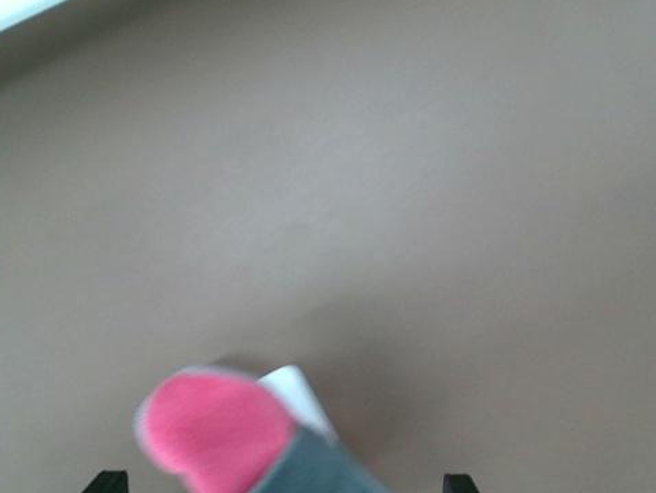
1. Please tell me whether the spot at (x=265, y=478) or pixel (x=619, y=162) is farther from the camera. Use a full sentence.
Comparing the spot at (x=265, y=478) with pixel (x=619, y=162), the object at greater depth is pixel (x=619, y=162).
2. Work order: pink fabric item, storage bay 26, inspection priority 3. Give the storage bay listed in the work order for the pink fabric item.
The work order lists storage bay 26.
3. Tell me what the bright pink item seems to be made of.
Soft, fuzzy fabric
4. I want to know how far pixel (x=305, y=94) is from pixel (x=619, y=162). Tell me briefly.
Pixel (x=305, y=94) and pixel (x=619, y=162) are 28.3 cm apart.
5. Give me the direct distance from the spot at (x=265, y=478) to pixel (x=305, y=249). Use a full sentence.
Pixel (x=305, y=249) lies at a distance from the spot at (x=265, y=478) of about 19.5 cm.
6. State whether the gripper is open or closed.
The gripper is open, with its two dark fingertips well apart.
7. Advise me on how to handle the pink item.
Grip it gently but firmly, since it looks soft and may squash or fold when squeezed.
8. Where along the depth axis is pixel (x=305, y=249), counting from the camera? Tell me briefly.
By my estimate, pixel (x=305, y=249) is 45.7 cm from the camera.
